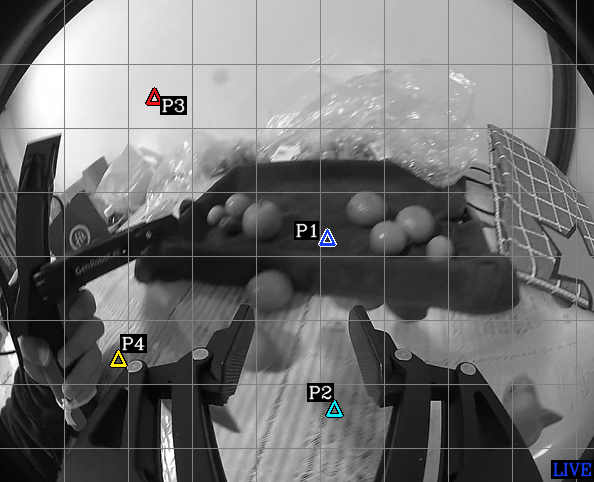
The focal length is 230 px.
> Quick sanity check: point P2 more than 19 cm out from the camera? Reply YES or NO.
NO.
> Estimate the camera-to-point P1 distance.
23.5 cm.
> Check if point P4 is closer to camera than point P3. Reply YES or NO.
YES.
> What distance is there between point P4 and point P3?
67.6 cm.
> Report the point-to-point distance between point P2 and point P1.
16.3 cm.
